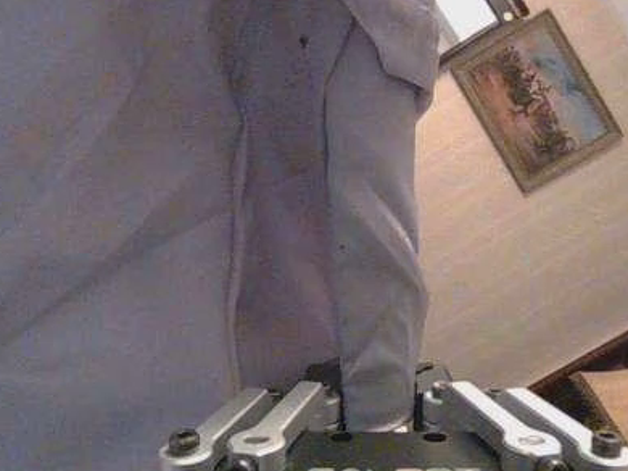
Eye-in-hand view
Prompt: Tell me how far it is between the point at (525, 105) and the point at (530, 28). [m]
Response: approx. 0.42 metres

Prompt: The point at (530, 28) — depth? [m]
Response: approx. 3.41 metres

Prompt: distance from camera to the point at (467, 283)? [m]
Response: approx. 3.62 metres

Prompt: Give me the range from the camera to the point at (623, 162). [m]
Response: approx. 3.43 metres

Prompt: Using depth, how far is the point at (437, 226) from the point at (433, 250)? [m]
Response: approx. 0.14 metres

Prompt: What's the range from the camera to the point at (437, 226)? [m]
Response: approx. 3.61 metres

Prompt: Estimate how far from the lens the point at (433, 250) is. [m]
Response: approx. 3.62 metres

